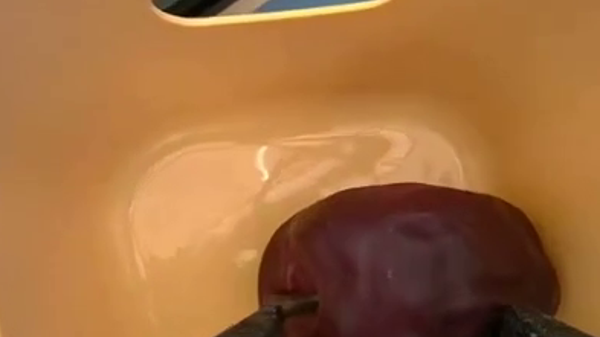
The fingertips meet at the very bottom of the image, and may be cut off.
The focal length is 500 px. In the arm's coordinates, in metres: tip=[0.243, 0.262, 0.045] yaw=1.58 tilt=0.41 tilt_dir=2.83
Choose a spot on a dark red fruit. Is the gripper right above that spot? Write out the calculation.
Dark red fruit: pixel (406, 301)
Where the gripper would land: (405, 328)
Gap right in the picture: about -0.001 m
Gap up in the picture: about 0.007 m
Picture right, in the arm's axes = (cos(yaw), sin(yaw)) = (cos(1.58), sin(1.58)) = (-0.009, 1.000)
Picture up, in the arm's axes = (-sin(yaw), cos(yaw)) = (-1.000, -0.009)
Move = gap right * picture right + gap up * picture up = -0.001 * (-0.009, 1.000) + 0.007 * (-1.000, -0.009) = (-0.007, -0.001) m
Target = tip + move = (0.243, 0.262) + (-0.007, -0.001) = (0.236, 0.261) m
Distance to move = sqrt((-0.007)^2 + (-0.001)^2) = 0.007 m
Lined up (within 0.02 m)? 0.007 < 0.02, so yes
